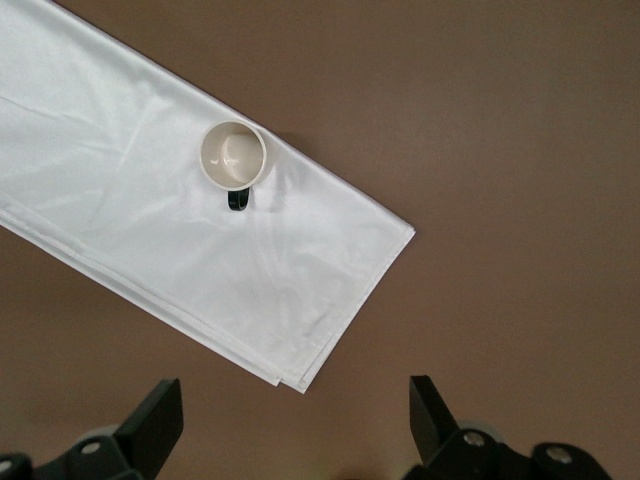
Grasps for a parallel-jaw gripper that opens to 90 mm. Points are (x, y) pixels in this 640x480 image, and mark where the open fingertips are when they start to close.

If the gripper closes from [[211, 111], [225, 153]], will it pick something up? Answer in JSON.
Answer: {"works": true}

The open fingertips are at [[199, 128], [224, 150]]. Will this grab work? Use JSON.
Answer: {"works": true}

